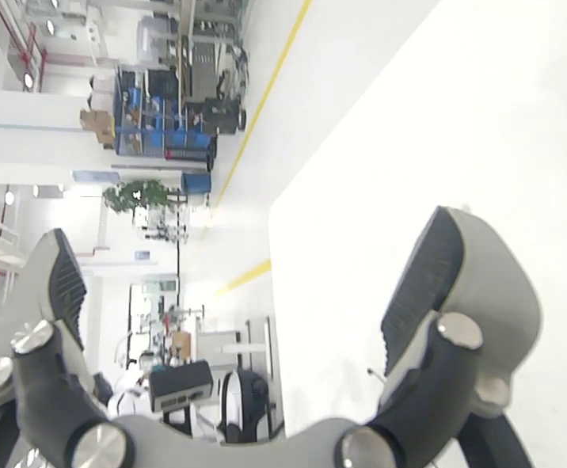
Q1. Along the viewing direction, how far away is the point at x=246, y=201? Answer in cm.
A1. 374.1

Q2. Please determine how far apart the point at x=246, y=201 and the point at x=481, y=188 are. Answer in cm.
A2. 351.2

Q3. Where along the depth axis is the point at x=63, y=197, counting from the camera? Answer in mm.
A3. 6512

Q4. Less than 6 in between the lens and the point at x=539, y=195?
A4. No.

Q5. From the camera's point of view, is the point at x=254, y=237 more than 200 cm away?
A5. Yes.

